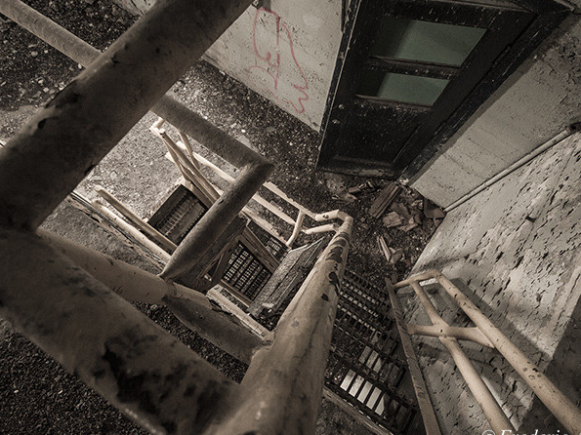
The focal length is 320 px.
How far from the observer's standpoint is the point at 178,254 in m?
1.17

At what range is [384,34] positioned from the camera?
2.62m

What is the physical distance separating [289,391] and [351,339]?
8.79ft

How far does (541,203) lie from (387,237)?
2070 millimetres

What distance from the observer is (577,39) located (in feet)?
6.51

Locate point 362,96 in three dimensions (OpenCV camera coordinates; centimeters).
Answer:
(64, -110, 292)

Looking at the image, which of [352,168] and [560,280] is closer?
[560,280]

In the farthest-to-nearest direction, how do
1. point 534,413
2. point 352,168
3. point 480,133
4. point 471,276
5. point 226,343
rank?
1. point 352,168
2. point 480,133
3. point 471,276
4. point 534,413
5. point 226,343

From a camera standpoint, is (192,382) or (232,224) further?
(232,224)

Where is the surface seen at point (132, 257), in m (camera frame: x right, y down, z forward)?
(-0.92, 0.23, 1.86)

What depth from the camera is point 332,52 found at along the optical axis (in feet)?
10.5

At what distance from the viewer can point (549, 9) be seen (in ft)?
6.22

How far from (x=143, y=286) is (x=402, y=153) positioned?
3298 millimetres

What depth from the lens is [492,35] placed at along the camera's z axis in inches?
84.3

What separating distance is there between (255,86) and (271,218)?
6.20 ft

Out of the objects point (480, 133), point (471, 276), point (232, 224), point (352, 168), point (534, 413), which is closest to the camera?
point (534, 413)

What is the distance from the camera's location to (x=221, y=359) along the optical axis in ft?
6.17

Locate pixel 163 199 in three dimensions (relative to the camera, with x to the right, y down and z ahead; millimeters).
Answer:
(-1390, -199, 3506)

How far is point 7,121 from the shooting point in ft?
13.3

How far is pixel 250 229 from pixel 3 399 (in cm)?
253

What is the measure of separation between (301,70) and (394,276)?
2664mm

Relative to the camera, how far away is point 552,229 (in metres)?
1.90
